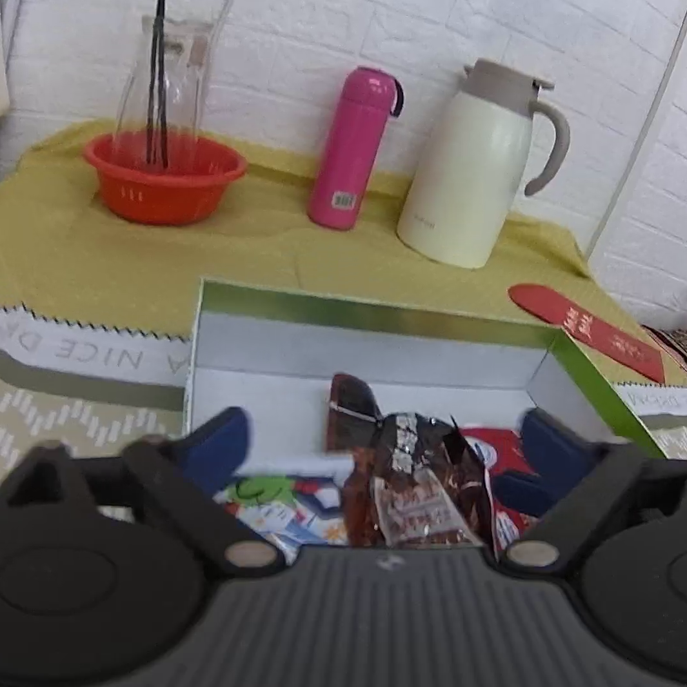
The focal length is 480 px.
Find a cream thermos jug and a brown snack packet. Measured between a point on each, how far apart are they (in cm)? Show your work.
Cream thermos jug: at (473, 169), depth: about 55.8 cm
Brown snack packet: at (418, 498), depth: about 22.3 cm
Difference across the image: about 26.6 cm
Depth difference = 55.8 - 22.3 = 33.5 cm
Distance = sqrt(difference across the image^2 + depth difference^2) = sqrt(26.6^2 + 33.5^2) = 42.8 cm
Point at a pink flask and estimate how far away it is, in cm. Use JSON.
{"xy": [351, 149], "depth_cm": 54.7}
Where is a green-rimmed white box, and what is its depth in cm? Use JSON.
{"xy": [380, 311], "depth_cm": 31.6}
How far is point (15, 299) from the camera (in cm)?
27.8
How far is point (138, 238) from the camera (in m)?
0.412
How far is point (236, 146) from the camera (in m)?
0.574
